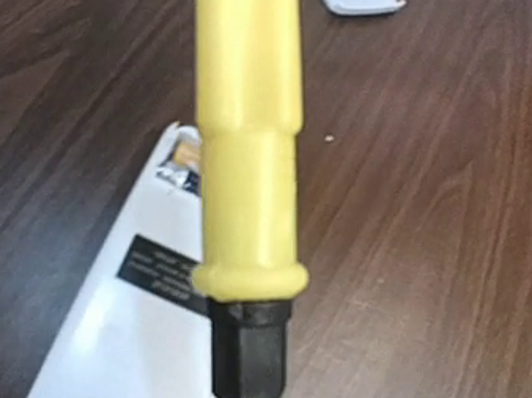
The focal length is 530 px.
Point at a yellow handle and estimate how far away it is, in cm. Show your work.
Location: (249, 107)
Endpoints: (197, 73), (299, 70)
Apparent span = √((299 − 197)² + (73 − 70)²) = 102 px
Physical span ≈ 1.6 cm
Distance = focal length × physical span ÷ apparent span = 530 × 1.6 ÷ 102 = 8.3 cm
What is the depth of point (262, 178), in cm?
7.9
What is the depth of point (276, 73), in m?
0.080
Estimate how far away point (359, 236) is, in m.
0.218
